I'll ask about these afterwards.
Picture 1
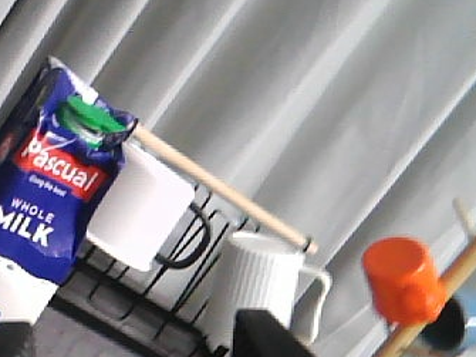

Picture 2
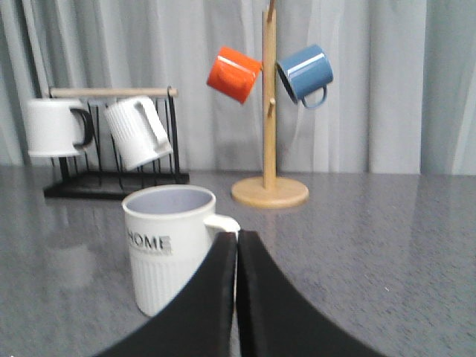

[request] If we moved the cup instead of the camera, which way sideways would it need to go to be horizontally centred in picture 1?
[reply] left
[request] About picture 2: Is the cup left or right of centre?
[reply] left
